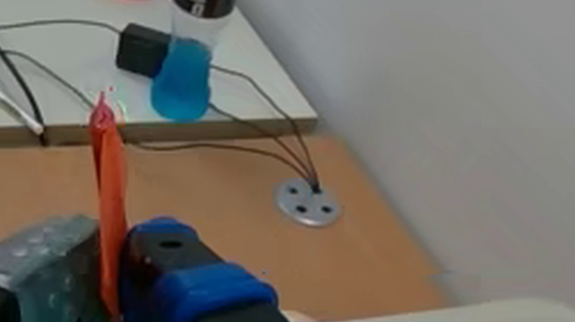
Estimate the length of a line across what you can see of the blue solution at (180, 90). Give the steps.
Actual size ≈ 9.0 cm
Opposite edges: (179, 120), (183, 38)
Size in pixels = √((183 - 179)² + (120 - 38)²) = 82 px
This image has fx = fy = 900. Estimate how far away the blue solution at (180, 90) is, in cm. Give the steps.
Depth = focal length × actual size / size in pixels = 900 × 9.0 / 82 = 98.8 cm
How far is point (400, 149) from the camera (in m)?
0.96
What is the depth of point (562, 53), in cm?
75.3
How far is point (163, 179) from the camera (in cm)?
93.1
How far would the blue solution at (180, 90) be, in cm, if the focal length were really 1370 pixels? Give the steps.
Depth = focal length × actual size / size in pixels = 1370 × 9.0 / 82 = 150.4 cm
